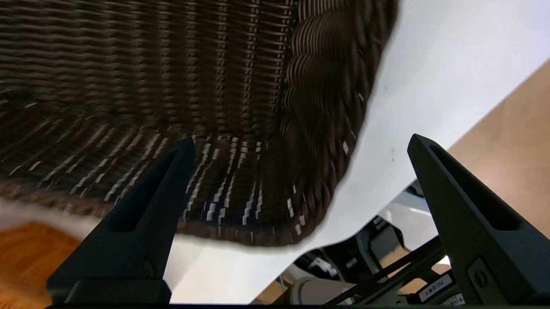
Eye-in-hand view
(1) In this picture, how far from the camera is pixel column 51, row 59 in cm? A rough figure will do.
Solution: 24 centimetres
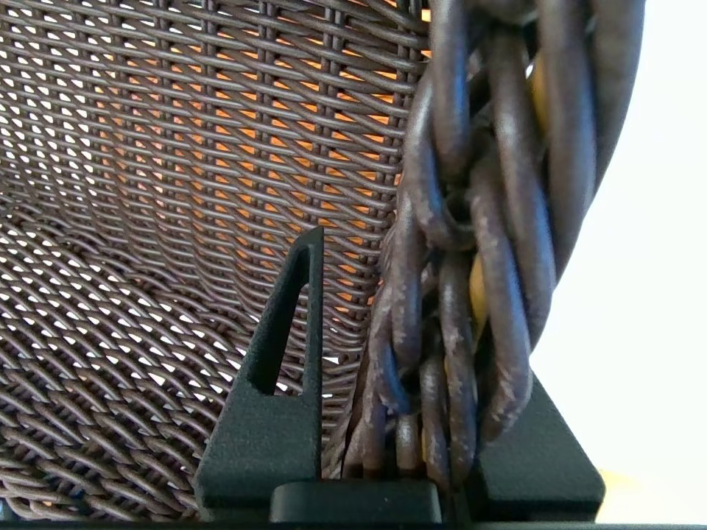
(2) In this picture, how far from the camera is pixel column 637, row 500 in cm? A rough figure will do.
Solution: 34 centimetres
